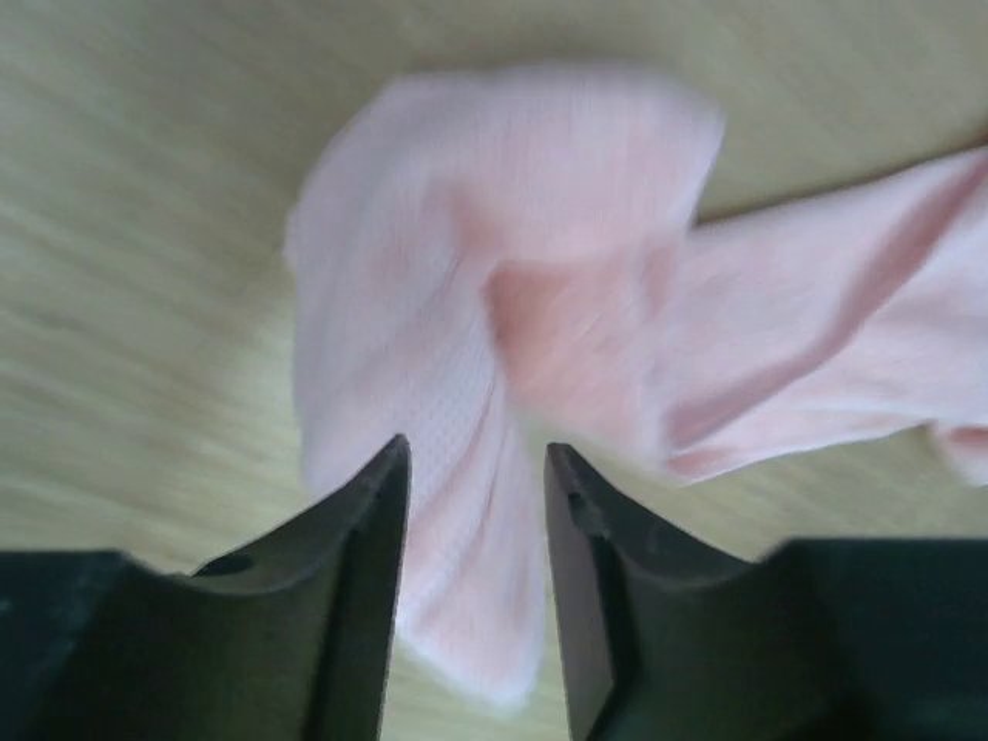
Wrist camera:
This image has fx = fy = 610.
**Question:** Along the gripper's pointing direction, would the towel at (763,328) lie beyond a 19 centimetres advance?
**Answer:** no

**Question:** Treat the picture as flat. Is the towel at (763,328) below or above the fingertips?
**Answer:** above

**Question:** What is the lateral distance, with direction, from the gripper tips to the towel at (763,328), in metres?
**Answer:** right: 0.138

